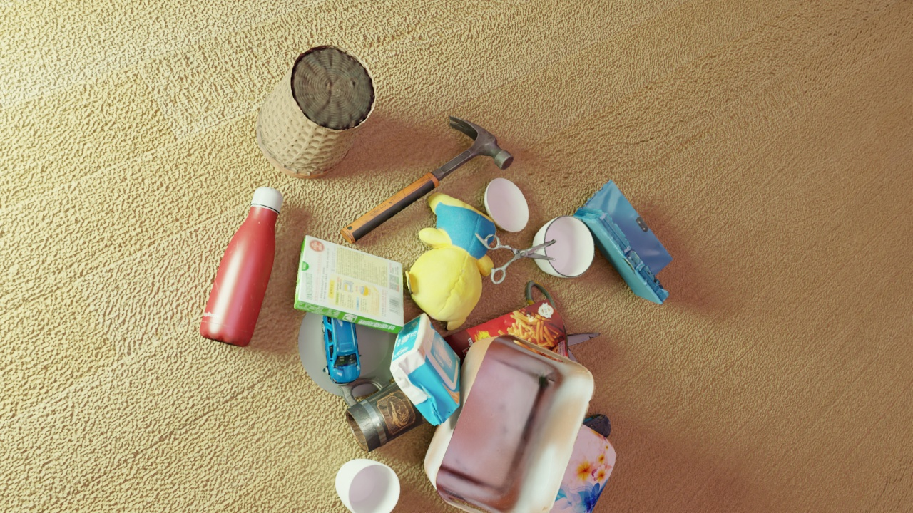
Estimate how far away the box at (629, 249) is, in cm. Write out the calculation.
Edge pixels: (589, 198), (667, 296)
Actual size ≈ 24.1 cm
Size in pixels = √((667 - 589)² + (296 - 198)²) = 125 px
Focal length ≈ 650 px
Depth = focal length × actual size / size in pixels = 650 × 24.1 / 125 = 125.3 cm
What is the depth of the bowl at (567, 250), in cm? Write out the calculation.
Edge pixels: (532, 243), (594, 243)
Actual size ≈ 11.5 cm
Size in pixels = 594 - 532 = 62 px
Depth = focal length × actual size / size in pixels = 650 × 11.5 / 62 = 120.6 cm
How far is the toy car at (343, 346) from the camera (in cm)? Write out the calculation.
Edge pixels: (338, 319), (345, 383)
Actual size ≈ 10.0 cm
Size in pixels = √((345 - 338)² + (383 - 319)²) = 64 px
Depth = focal length × actual size / size in pixels = 650 × 10.0 / 64 = 101.6 cm
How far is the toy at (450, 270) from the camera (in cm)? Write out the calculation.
Edge pixels: (469, 205), (434, 320)
Actual size ≈ 20.3 cm
Size in pixels = √((469 - 434)² + (320 - 205)²) = 120 px
Depth = focal length × actual size / size in pixels = 650 × 20.3 / 120 = 110.0 cm
